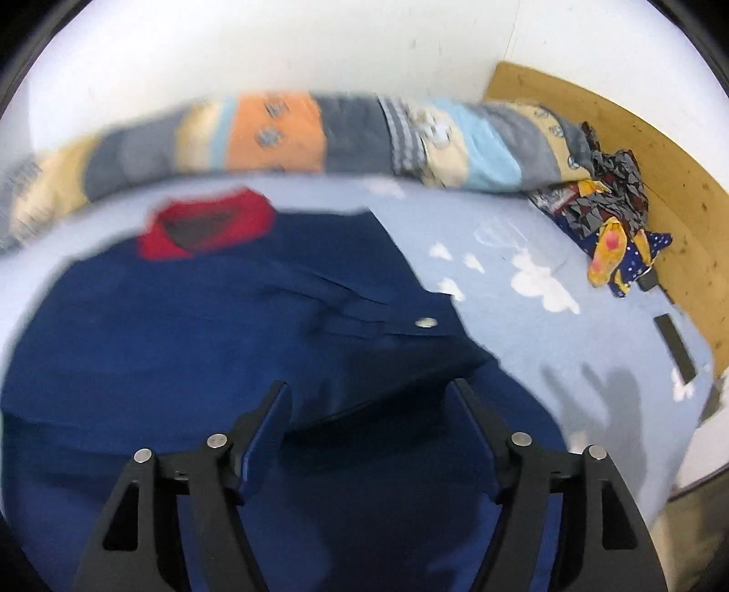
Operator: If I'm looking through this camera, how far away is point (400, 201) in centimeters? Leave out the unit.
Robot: 44.4
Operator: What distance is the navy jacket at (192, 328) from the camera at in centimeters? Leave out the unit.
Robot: 21.4
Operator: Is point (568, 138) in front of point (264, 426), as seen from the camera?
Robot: No.
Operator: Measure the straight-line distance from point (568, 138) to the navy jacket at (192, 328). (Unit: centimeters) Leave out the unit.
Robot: 83.4
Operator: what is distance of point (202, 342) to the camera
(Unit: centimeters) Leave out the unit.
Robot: 20.7
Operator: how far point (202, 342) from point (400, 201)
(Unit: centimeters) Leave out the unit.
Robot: 36.8
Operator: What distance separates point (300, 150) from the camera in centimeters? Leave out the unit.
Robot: 43.6
